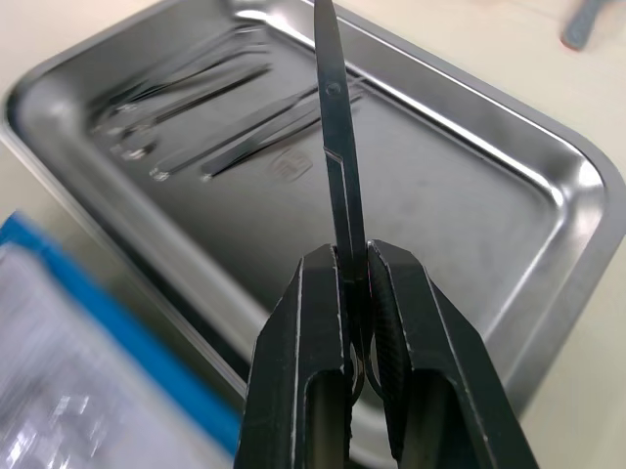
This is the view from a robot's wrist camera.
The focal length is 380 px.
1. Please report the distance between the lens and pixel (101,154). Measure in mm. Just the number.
215
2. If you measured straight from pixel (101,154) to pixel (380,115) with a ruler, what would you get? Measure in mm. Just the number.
170
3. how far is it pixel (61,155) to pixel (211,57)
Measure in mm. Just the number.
121
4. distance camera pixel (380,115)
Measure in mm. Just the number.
247
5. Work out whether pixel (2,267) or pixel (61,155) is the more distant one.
pixel (61,155)
